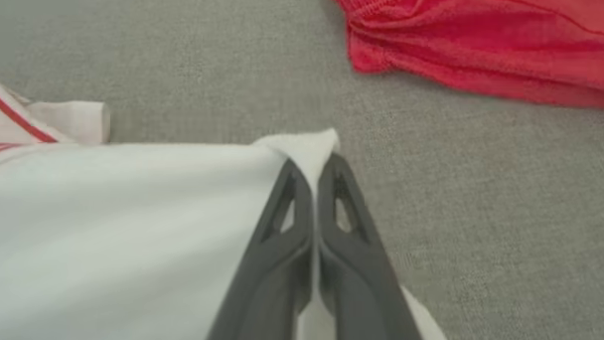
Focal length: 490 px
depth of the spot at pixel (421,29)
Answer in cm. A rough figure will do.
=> Approximately 22 cm.
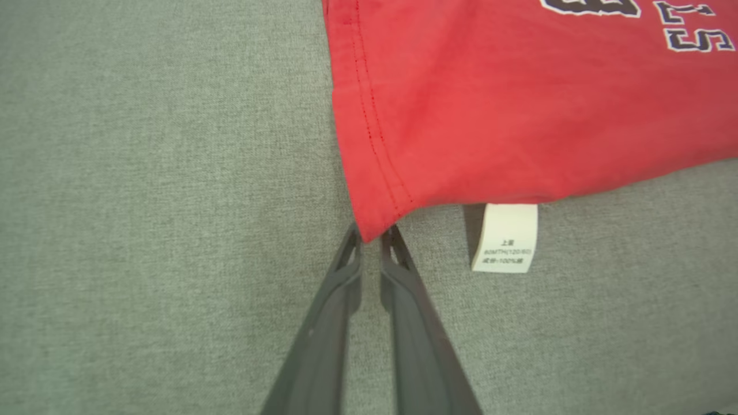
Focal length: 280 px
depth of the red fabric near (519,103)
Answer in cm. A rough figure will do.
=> Approximately 13 cm.
